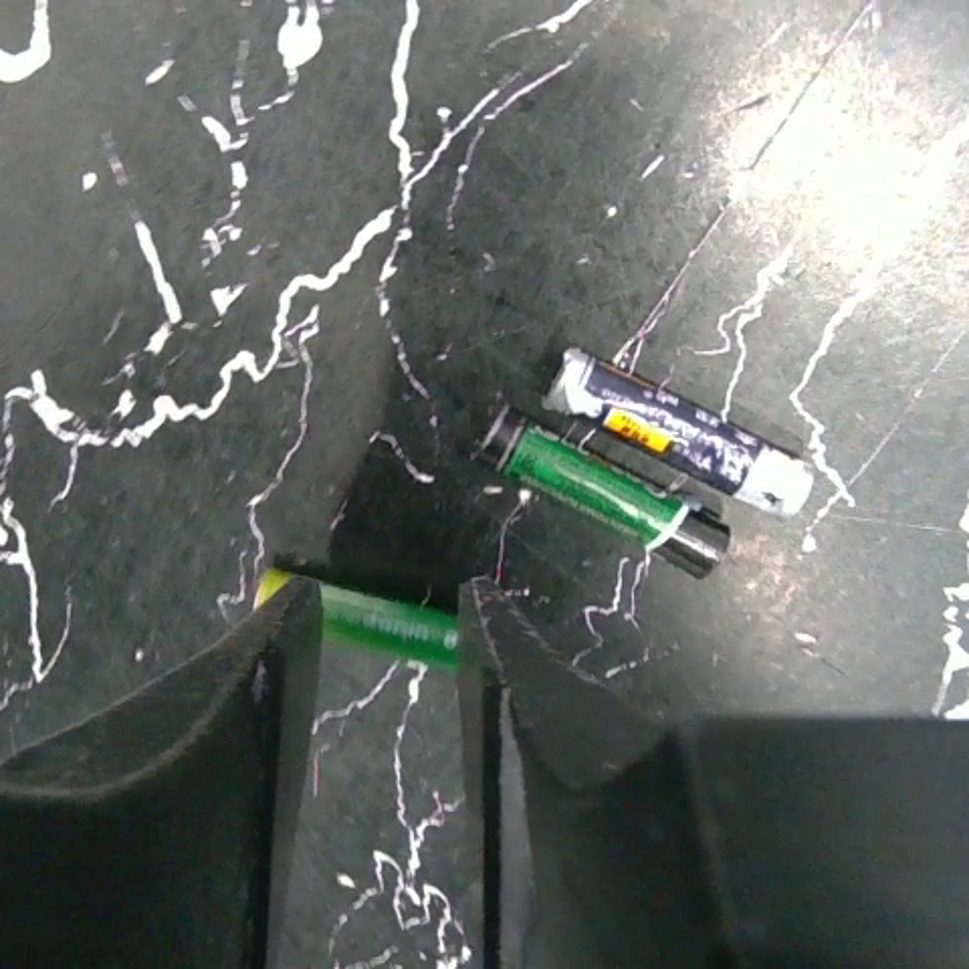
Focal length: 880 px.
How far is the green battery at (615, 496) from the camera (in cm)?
14.3
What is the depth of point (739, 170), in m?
0.126
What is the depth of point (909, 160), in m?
0.122
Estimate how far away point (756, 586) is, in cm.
14.9
